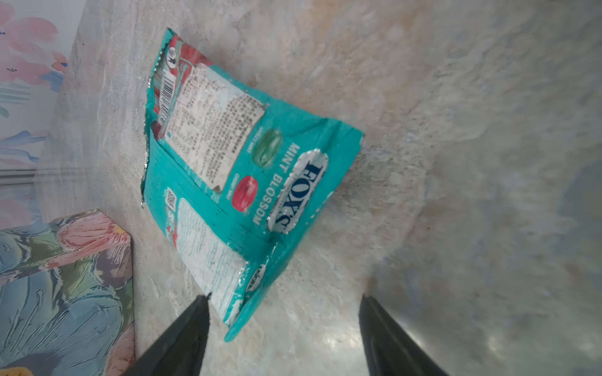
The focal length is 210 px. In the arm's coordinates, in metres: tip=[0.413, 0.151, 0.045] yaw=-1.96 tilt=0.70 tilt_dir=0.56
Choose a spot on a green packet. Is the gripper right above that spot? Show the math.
Green packet: at (249, 162)
Where the gripper would land: (312, 280)
Offset right in the image ≈ -0.021 m
Offset up in the image ≈ 0.061 m
Image right, in the arm's axes = (cos(yaw), sin(yaw)) = (cos(-1.96), sin(-1.96)) = (-0.379, -0.925)
Image up, in the arm's axes = (-sin(yaw), cos(yaw)) = (0.925, -0.379)
Move = offset right × image right + offset up × image up = -0.021 × (-0.379, -0.925) + 0.061 × (0.925, -0.379) = (0.064, -0.004) m
New position = tip + move = (0.413, 0.151) + (0.064, -0.004) = (0.477, 0.147) m
Distance to move = √(0.064² + (-0.004)²) = 0.064 m
Lined up (within 0.02 m)? 0.064 ≥ 0.02, so no
